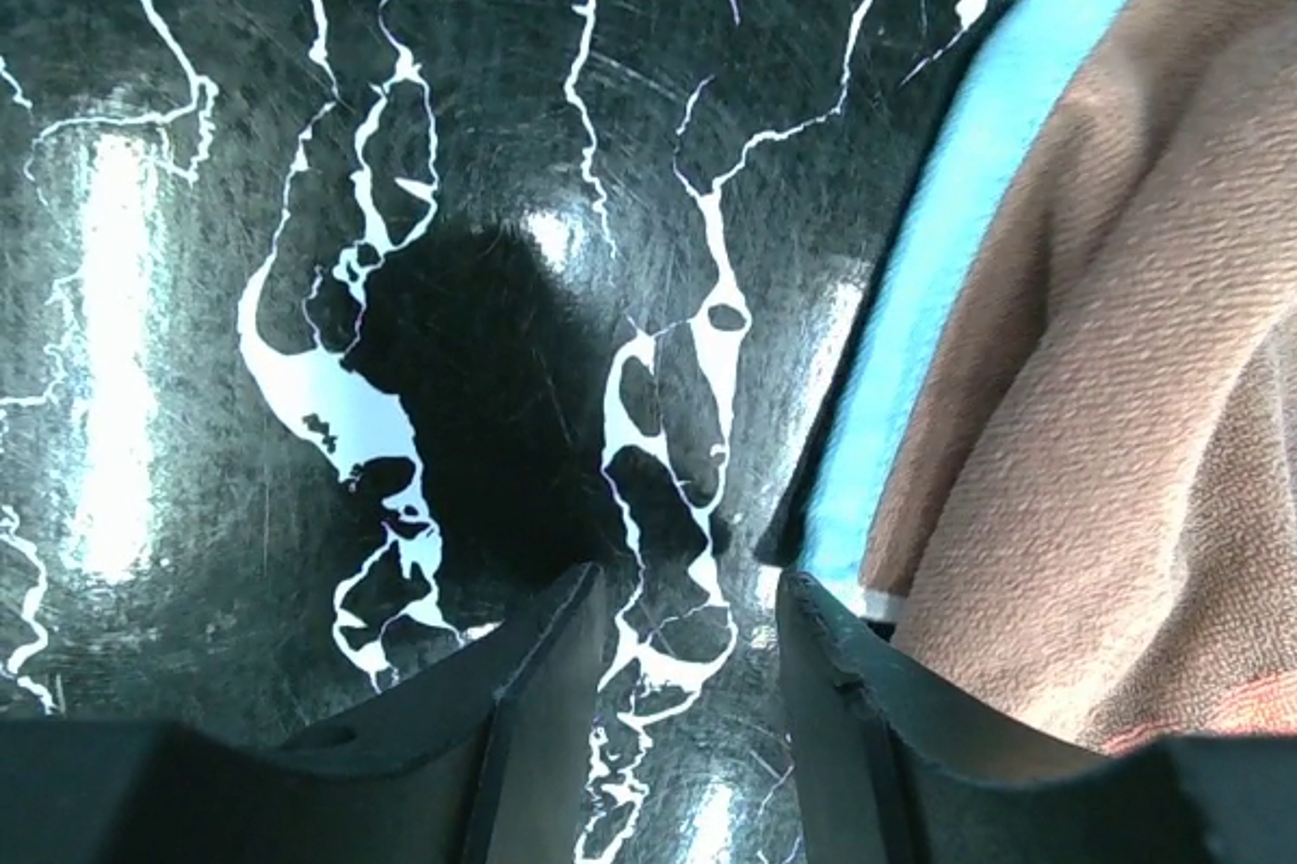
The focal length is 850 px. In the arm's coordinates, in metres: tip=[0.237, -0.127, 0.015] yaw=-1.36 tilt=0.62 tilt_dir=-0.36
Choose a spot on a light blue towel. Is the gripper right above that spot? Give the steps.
Light blue towel: pixel (1070, 3)
Where the gripper would land: (667, 573)
Error right in the image ≈ 0.070 m
Error up in the image ≈ 0.099 m
Image right, in the arm's axes = (cos(yaw), sin(yaw)) = (cos(-1.36), sin(-1.36)) = (0.209, -0.978)
Image up, in the arm's axes = (-sin(yaw), cos(yaw)) = (0.978, 0.209)
Move = error right · image right + error up · image up = 0.070 · (0.209, -0.978) + 0.099 · (0.978, 0.209) = (0.111, -0.048) m
Target = tip + move = (0.237, -0.127) + (0.111, -0.048) = (0.348, -0.175) m
Distance to move = √(0.111² + (-0.048)²) = 0.121 m
Lined up (within 0.02 m)? 0.121 ≥ 0.02, so no
